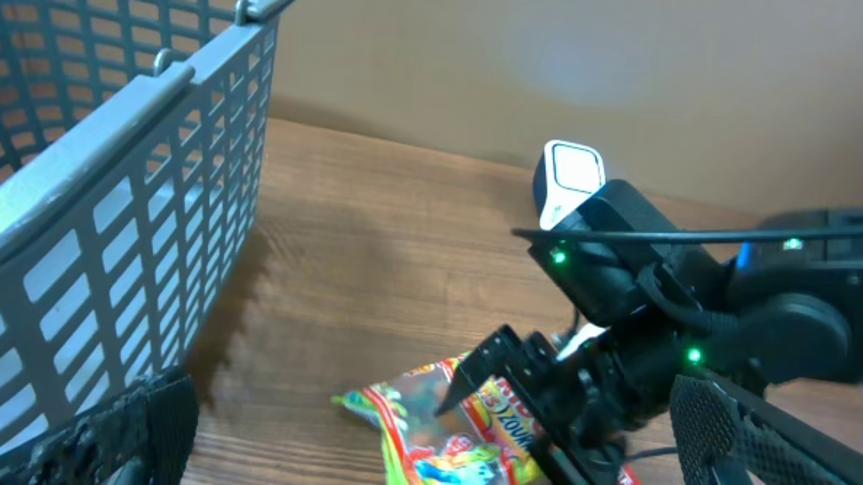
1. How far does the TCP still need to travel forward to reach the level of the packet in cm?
18.1
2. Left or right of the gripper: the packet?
right
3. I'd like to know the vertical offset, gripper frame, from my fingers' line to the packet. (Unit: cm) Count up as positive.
-24.5
